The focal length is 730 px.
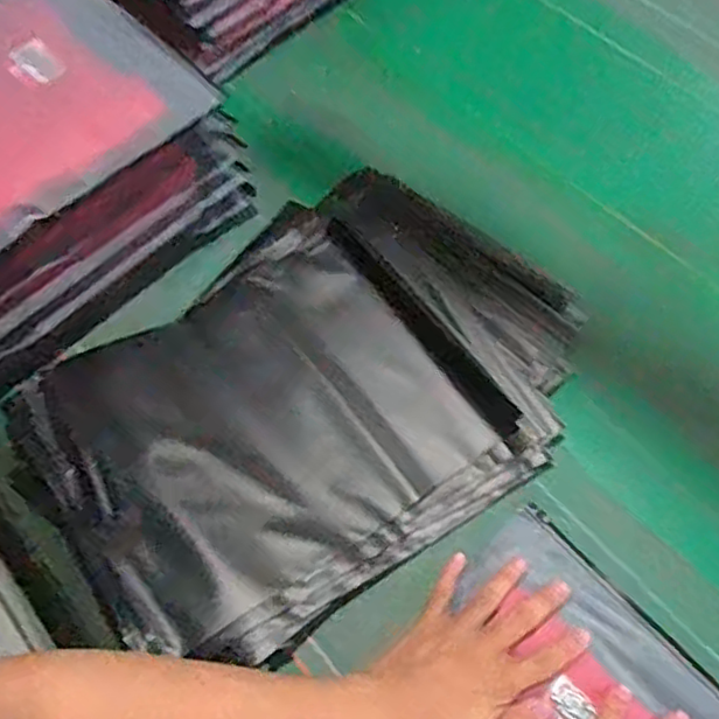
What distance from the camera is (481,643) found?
1.707ft

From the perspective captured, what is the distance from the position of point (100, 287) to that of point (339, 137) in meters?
0.45

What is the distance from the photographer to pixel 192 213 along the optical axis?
2.328 ft

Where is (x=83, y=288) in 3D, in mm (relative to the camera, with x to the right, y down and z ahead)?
(-245, -63, 676)

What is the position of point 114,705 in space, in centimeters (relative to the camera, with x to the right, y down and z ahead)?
(-12.9, 18.4, 39.5)

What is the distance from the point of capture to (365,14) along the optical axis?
37.60 inches

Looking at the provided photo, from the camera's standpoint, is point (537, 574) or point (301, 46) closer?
point (537, 574)

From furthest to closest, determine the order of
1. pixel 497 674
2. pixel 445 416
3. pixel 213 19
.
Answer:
pixel 213 19 > pixel 445 416 > pixel 497 674

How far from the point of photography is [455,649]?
1.691ft

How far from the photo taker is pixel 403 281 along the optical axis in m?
0.71

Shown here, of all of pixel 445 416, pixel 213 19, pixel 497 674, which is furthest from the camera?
pixel 213 19

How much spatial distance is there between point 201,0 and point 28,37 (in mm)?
228

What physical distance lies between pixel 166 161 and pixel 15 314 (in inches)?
7.20

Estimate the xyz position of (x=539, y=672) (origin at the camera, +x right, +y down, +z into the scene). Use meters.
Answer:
(0.129, 0.224, 0.509)

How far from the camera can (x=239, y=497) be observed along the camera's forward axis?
1.955ft

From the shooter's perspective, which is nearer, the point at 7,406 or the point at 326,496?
the point at 326,496

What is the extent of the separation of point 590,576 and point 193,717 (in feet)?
1.00

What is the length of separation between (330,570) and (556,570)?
174 millimetres

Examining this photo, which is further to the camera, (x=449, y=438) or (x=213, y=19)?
(x=213, y=19)

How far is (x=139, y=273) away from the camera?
0.71 meters

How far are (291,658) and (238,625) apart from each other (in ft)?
0.17

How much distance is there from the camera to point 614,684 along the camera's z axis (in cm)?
50.2

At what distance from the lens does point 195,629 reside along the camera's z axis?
52.6 centimetres
